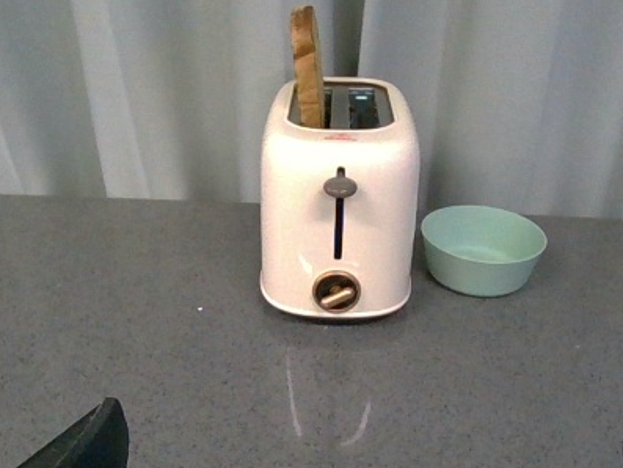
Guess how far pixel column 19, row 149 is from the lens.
approx. 754 mm

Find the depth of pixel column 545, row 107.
approx. 692 mm

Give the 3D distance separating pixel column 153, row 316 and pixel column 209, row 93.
approx. 297 mm

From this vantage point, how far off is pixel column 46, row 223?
approx. 730 mm

